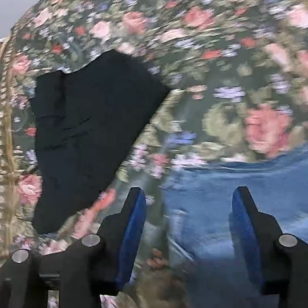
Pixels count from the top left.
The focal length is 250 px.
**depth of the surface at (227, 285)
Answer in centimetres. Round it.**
12

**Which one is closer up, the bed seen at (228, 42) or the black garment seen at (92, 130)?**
bed

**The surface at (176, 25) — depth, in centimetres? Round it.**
39

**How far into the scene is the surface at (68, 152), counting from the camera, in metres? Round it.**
0.34

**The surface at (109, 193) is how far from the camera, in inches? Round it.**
9

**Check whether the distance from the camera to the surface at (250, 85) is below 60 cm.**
Yes.

